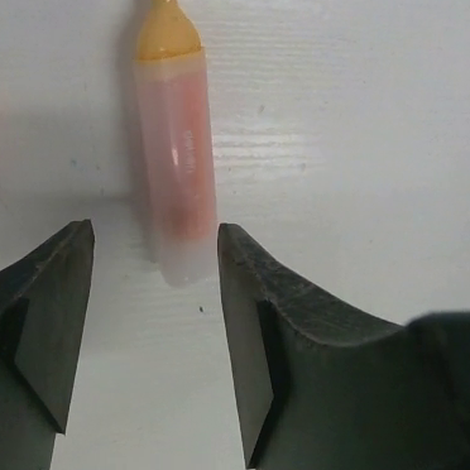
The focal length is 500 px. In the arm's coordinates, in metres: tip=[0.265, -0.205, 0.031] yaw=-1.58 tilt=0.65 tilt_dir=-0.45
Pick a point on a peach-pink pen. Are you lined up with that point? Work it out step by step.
Peach-pink pen: at (172, 63)
Spot straight below the gripper: (137, 206)
Offset right in the image ≈ 0.009 m
Offset up in the image ≈ 0.049 m
Image right, in the arm's axes = (cos(yaw), sin(yaw)) = (cos(-1.58), sin(-1.58)) = (-0.009, -1.000)
Image up, in the arm's axes = (-sin(yaw), cos(yaw)) = (1.000, -0.009)
Move = offset right · image right + offset up · image up = 0.009 · (-0.009, -1.000) + 0.049 · (1.000, -0.009) = (0.049, -0.009) m
Goal = tip + move = (0.265, -0.205) + (0.049, -0.009) = (0.314, -0.214) m
Length of the move = √(0.049² + (-0.009)²) = 0.050 m
Lined up (within 0.02 m)? 0.050 ≥ 0.02, so no
